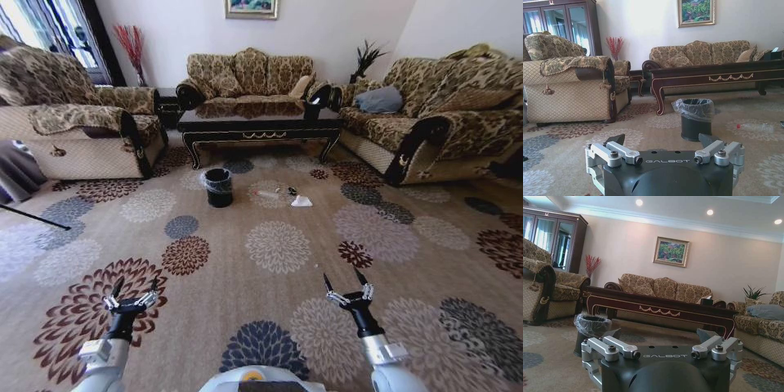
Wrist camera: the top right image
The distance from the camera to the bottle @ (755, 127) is 121 cm.
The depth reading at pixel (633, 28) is 360 cm.
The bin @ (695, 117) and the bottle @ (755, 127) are 51 cm apart.
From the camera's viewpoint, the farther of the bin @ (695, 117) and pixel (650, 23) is pixel (650, 23).
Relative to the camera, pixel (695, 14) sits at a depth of 347 cm.
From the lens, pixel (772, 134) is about 113 cm away.
